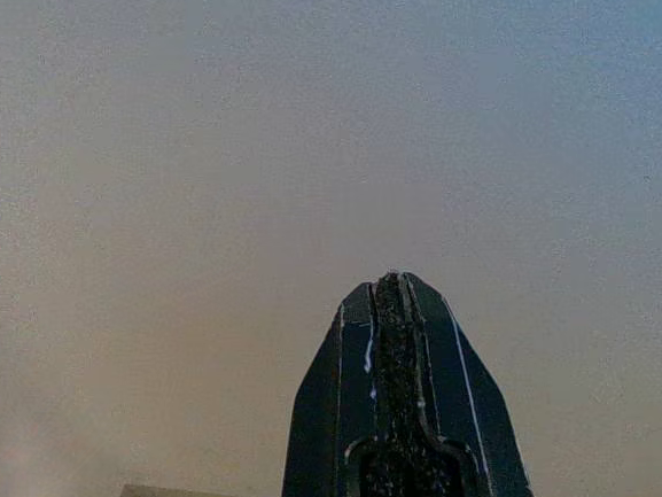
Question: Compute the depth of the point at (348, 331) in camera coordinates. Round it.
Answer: 3 in

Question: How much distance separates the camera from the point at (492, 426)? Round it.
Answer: 3 in

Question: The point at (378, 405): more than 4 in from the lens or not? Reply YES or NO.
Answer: NO

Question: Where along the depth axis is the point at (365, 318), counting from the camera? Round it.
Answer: 3 in

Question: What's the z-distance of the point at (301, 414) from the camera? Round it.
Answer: 3 in

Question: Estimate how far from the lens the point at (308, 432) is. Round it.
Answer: 3 in

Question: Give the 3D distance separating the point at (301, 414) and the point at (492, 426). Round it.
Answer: 1 in

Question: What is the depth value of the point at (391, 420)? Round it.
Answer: 3 in

